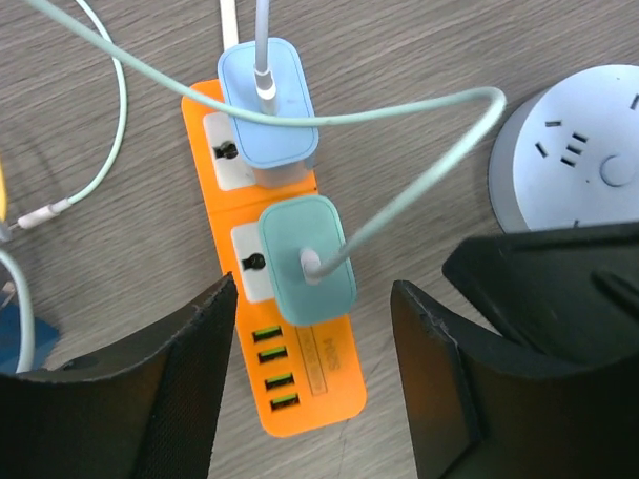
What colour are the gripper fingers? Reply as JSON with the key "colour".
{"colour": "black"}
Find the depth of the light blue plug @ (268,101). In inches, please.
5
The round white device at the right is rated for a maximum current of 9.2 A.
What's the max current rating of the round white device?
It's rated for a maximum of 9.2 A.
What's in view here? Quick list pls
An orange strip with two plugs in it, some pale cables, a round white device, black gripper fingers and part of a blue object at the left edge, all over a wooden surface.
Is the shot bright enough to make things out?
Yes, it's well lit and the main objects are easy to see.
